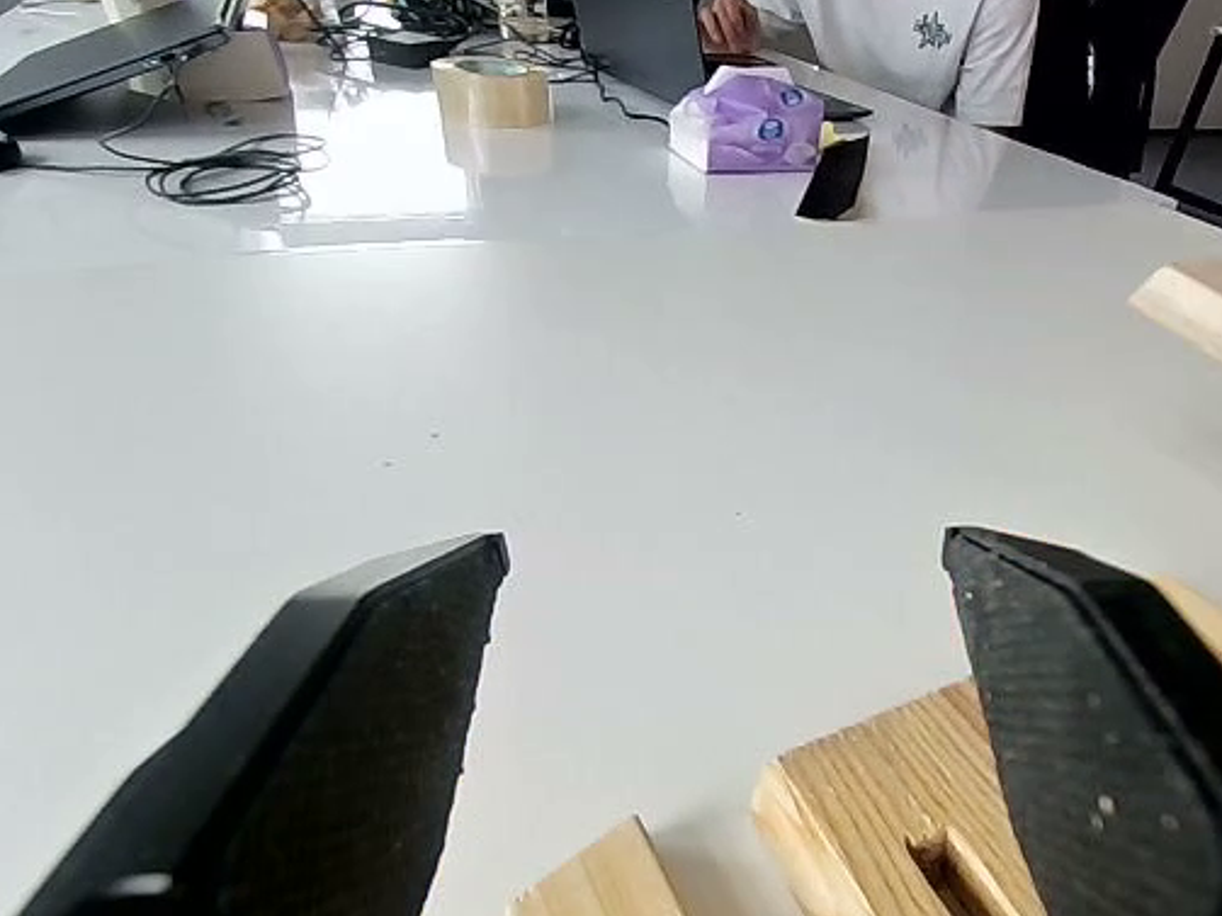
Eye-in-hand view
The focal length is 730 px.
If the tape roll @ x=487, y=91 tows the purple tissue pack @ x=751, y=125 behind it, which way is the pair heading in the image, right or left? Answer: Left.
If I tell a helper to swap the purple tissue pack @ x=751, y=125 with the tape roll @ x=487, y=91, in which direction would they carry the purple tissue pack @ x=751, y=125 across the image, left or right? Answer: Left.
